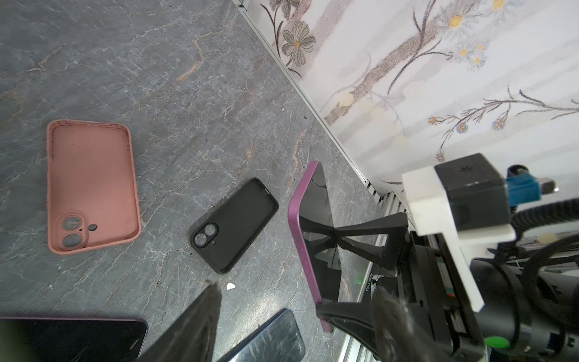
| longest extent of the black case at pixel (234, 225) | 15.1 centimetres. |
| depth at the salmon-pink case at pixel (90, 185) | 24.0 centimetres. |
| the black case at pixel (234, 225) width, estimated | 7.7 centimetres. |
